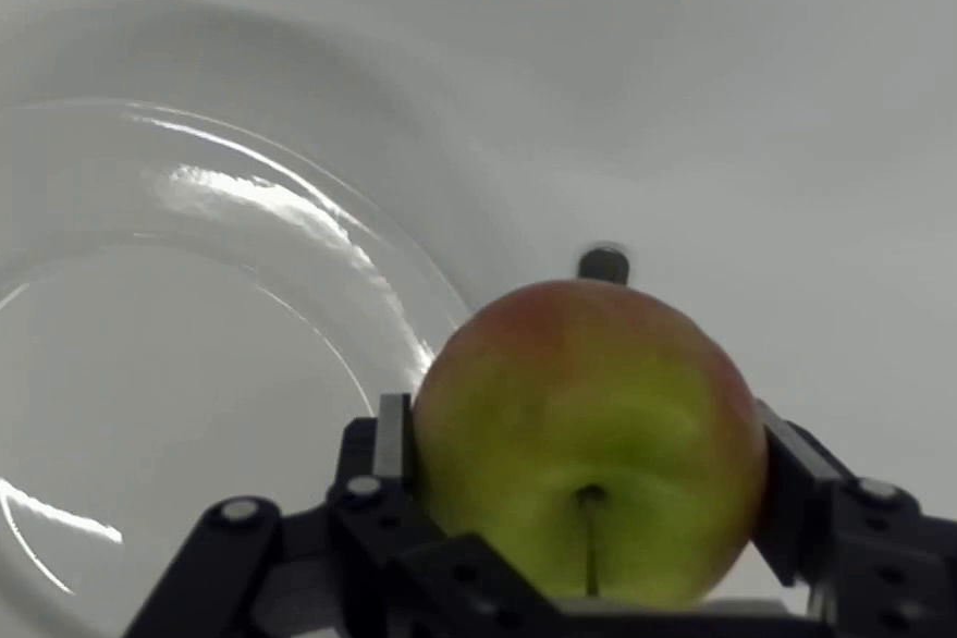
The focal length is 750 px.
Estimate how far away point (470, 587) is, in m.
0.090
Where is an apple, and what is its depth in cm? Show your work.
Pixel: (587, 424)
Edge pixels: (445, 346), (747, 540)
Span in the image = √((747 - 445)² + (540 - 346)²) = 359 px
True span ≈ 6.7 cm
Depth = focal length · true span / span in the image = 750 · 6.7 / 359 = 14.0 cm
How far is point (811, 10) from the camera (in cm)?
21.5
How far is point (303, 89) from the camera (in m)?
0.235
